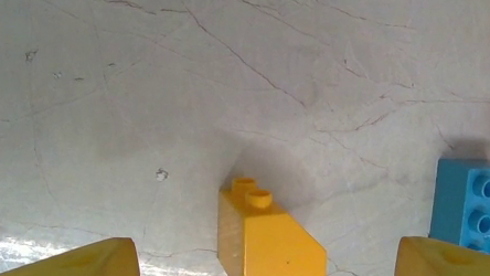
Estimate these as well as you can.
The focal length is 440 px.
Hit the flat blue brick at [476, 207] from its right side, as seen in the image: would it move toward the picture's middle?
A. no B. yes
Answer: B. yes
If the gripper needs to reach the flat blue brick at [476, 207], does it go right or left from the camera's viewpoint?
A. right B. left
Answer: A. right
